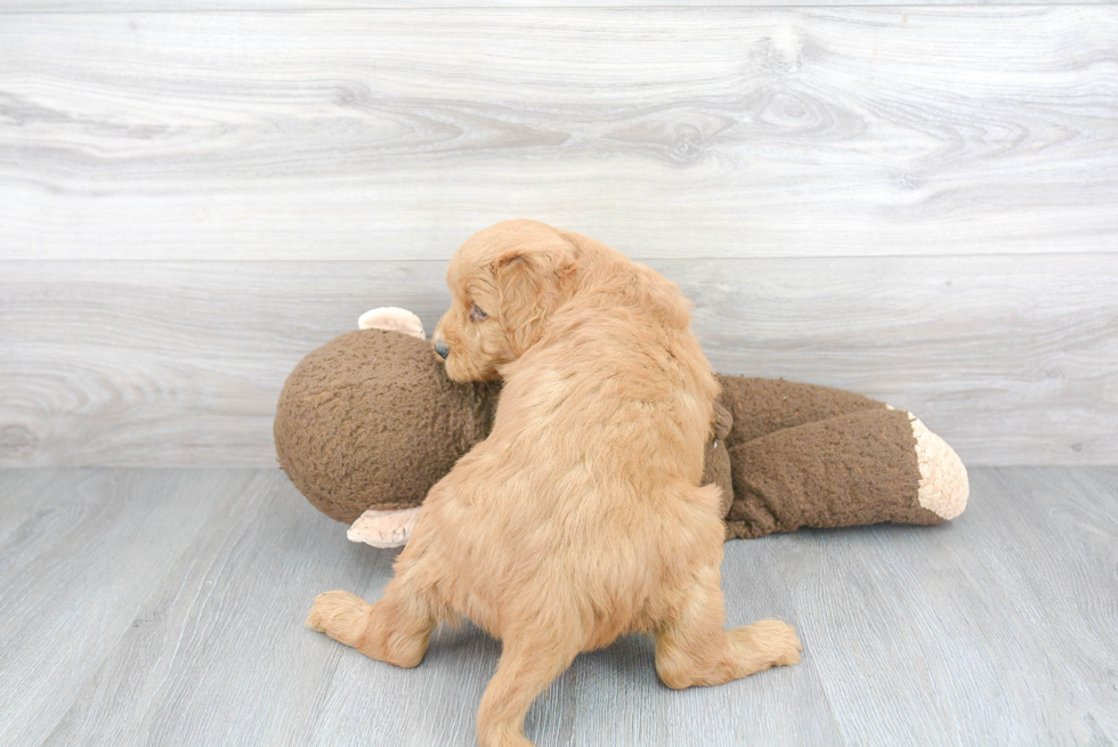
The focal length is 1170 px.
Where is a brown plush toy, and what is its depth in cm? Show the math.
Pixel: (754, 446)
Edge pixels: (281, 417), (965, 475)
Size in pixels = √((965 − 281)² + (475 − 417)²) = 686 px
Physical size ≈ 48.0 cm
Distance from the camera = focal length × physical size / size in pixels = 1170 × 48.0 / 686 = 81.9 cm
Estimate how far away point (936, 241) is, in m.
0.908
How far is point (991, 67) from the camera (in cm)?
87.0
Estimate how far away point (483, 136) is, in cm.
88.0
